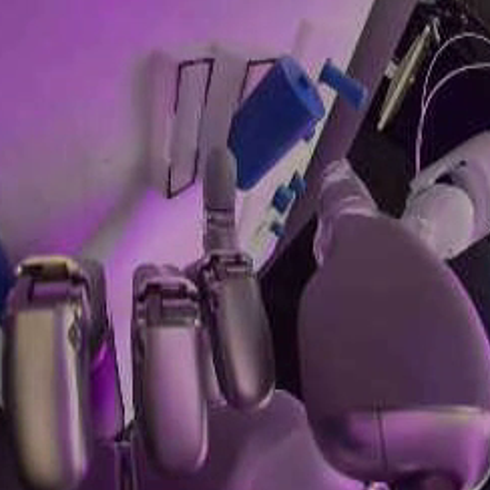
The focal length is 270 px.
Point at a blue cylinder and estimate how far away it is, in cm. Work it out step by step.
Location: (284, 107)
Edge pixels: (245, 102), (290, 148)
Apparent span = sqrt((290 - 245)^2 + (148 - 102)^2) = 64 px
Actual span: about 2.9 cm
Depth = focal length * actual span / apparent span = 270 * 2.9 / 64 = 12.2 cm
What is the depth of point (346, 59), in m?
0.269
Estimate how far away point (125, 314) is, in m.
0.156
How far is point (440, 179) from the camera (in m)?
0.329
